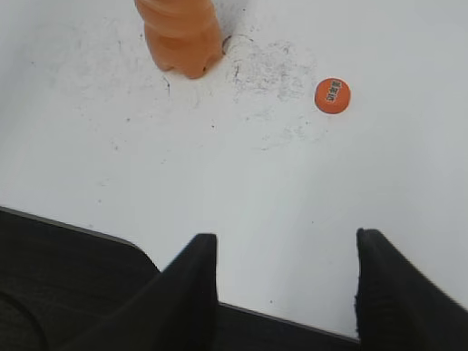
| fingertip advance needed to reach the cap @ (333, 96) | 25.0cm |
